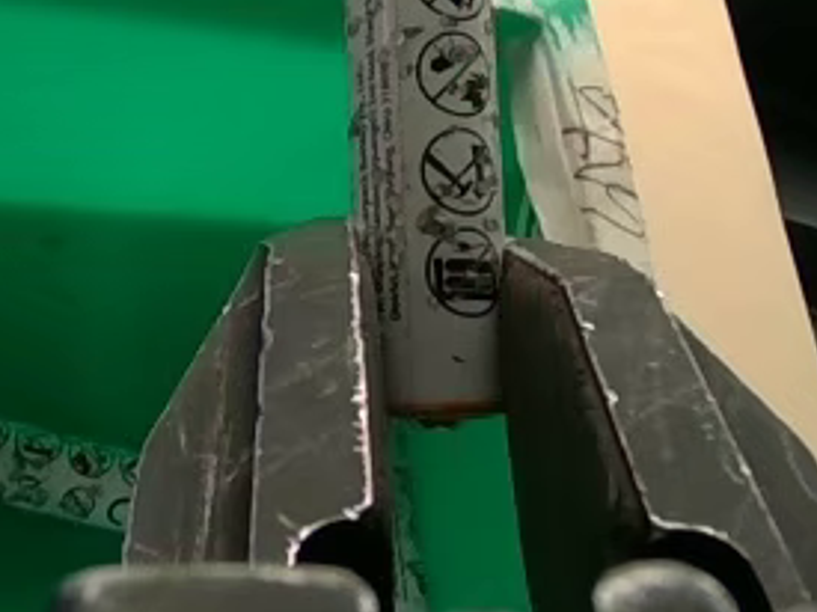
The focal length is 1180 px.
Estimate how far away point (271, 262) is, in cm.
9.8
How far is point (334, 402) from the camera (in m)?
0.071
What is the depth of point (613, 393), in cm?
7.1
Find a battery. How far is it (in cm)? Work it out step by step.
Location: (417, 141)
Edge pixels: (355, 157), (501, 152)
Span in pixels = √((501 - 355)² + (157 - 152)²) = 146 px
True span ≈ 1.3 cm
Depth = focal length × true span / span in pixels = 1180 × 1.3 / 146 = 10.5 cm
